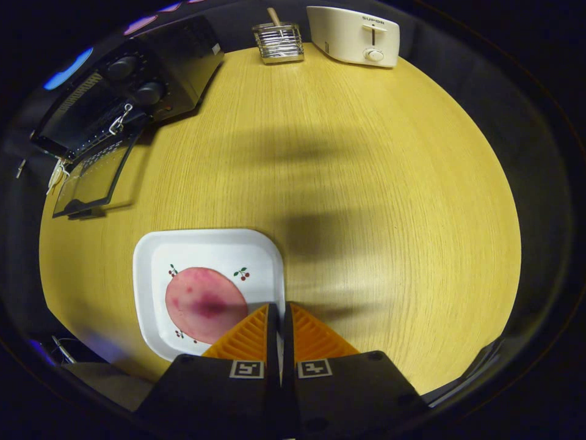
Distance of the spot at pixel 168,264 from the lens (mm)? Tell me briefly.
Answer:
168 mm from the camera.
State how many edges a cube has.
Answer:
twelve edges
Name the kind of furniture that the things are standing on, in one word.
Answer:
table
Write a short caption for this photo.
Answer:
A gripper reaches toward a pink slice on a white plate, with a toaster and a black oven farther back.
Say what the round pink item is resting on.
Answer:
a white square plate
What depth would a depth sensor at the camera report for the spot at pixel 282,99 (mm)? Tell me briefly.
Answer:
About 213 mm from the camera.
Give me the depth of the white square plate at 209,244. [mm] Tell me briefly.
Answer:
That's 170 mm.
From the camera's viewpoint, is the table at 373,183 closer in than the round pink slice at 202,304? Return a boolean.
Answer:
false
